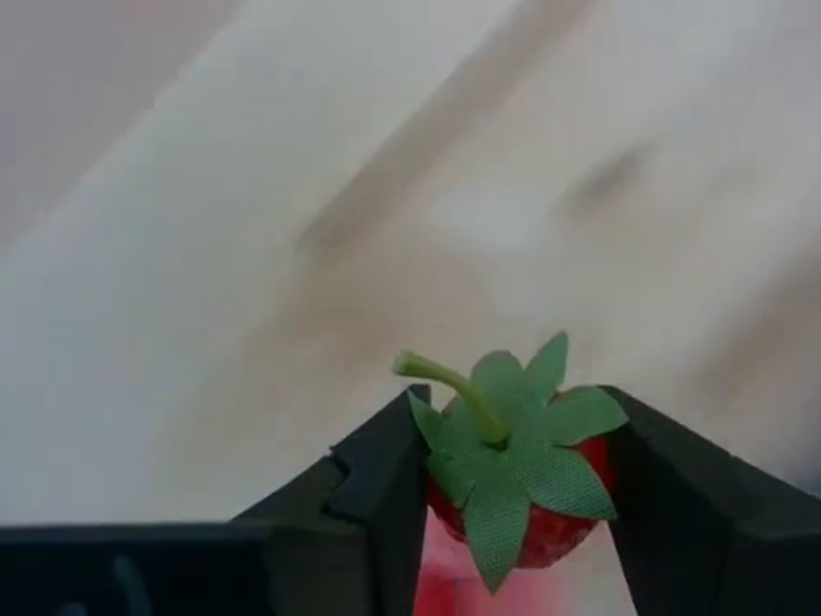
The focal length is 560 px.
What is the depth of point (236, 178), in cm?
12.9
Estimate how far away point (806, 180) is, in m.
0.156
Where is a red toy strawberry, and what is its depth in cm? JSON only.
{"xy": [520, 479], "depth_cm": 8.4}
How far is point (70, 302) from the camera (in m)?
0.127
